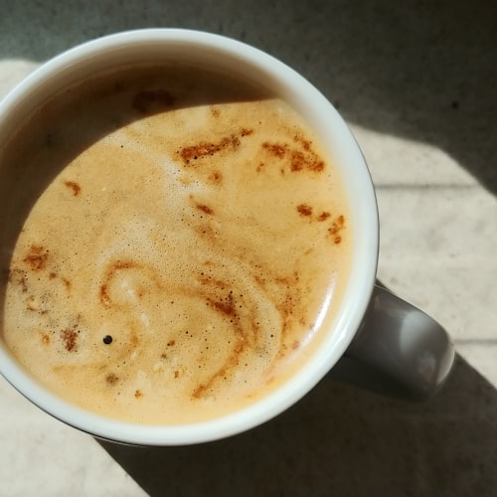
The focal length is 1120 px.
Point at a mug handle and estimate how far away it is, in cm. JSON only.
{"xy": [397, 350], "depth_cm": 23.0}
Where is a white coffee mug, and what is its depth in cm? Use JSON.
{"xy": [359, 315], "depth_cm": 22.4}
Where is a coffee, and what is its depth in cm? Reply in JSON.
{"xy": [162, 244], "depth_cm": 23.2}
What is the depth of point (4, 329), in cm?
22.8
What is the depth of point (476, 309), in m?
0.28
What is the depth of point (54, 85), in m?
0.23
